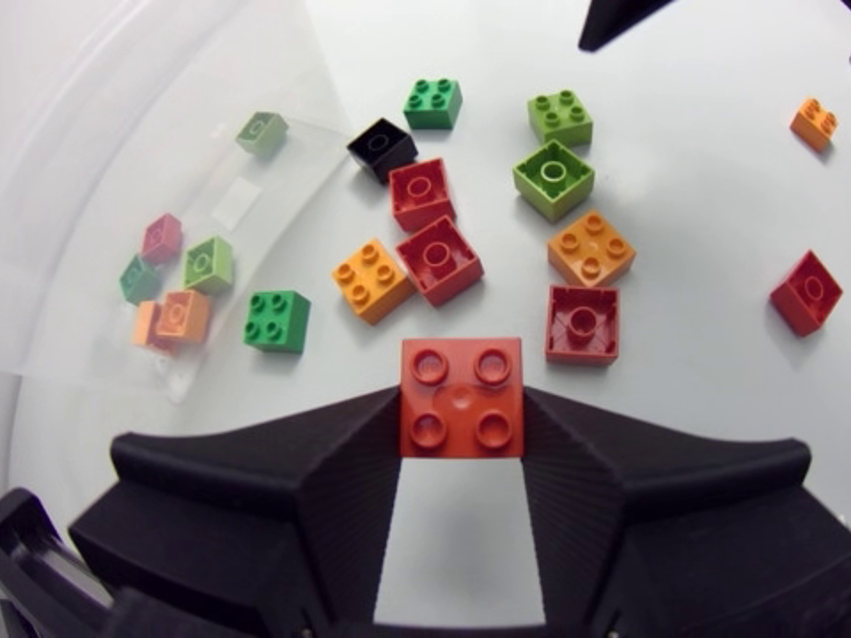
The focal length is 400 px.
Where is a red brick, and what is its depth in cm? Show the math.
Position in the image: (463, 399)
Opposite edges: (461, 339), (461, 458)
Apparent size = 458 - 339 = 119 px
Actual size: about 3.1 cm
Distance = focal length * actual size / apparent size = 400 * 3.1 / 119 = 10.4 cm
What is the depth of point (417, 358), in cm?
10.2
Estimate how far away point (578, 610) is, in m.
0.05
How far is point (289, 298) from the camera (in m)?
0.21
